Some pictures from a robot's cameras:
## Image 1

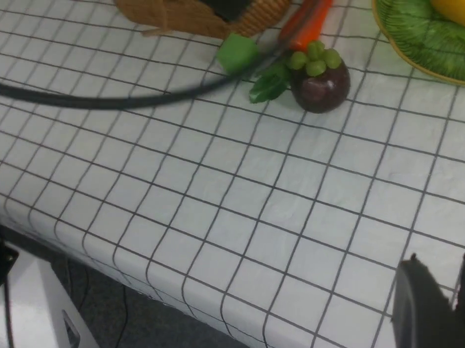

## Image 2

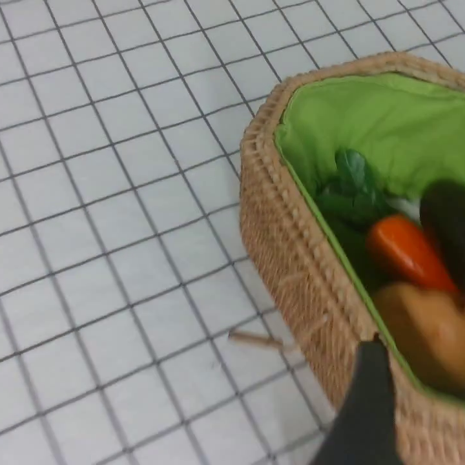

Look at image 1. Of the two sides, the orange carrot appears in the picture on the right.
